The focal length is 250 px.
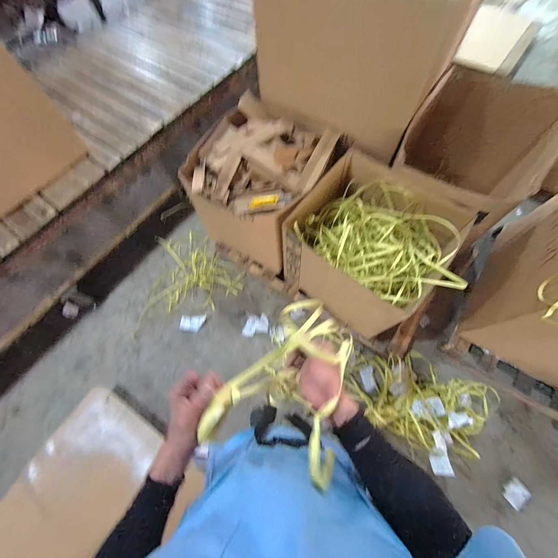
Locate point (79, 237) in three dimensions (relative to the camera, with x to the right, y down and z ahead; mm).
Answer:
(-1150, -237, 1438)

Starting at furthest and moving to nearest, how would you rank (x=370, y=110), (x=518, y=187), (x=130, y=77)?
(x=130, y=77), (x=518, y=187), (x=370, y=110)

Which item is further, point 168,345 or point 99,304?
point 99,304

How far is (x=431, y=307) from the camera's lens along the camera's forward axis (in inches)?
60.48

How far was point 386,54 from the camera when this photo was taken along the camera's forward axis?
98.4 cm

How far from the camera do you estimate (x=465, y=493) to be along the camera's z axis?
1.27 m

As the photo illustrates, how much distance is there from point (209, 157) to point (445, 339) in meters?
1.63

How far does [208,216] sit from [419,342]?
5.209 feet

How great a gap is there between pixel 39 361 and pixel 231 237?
4.897 ft

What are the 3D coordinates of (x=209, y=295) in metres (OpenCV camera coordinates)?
(-0.465, 0.110, 1.666)

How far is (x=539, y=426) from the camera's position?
1305mm

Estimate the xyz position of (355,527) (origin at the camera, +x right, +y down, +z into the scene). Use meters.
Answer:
(0.083, 0.271, 0.272)

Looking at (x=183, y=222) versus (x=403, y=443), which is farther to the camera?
(x=183, y=222)

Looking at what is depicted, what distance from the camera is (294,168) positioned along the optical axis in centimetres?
118.2

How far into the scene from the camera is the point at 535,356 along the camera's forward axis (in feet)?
4.29

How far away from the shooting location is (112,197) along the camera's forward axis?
1.41 m

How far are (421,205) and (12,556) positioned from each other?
2.29m

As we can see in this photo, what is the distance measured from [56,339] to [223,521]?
78.47 inches

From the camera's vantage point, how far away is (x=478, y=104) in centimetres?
136.3

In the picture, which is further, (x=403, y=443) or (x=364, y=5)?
(x=403, y=443)

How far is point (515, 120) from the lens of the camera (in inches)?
49.25

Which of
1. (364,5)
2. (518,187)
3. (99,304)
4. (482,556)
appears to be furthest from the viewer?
(99,304)

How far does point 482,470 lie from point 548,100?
5.857 ft
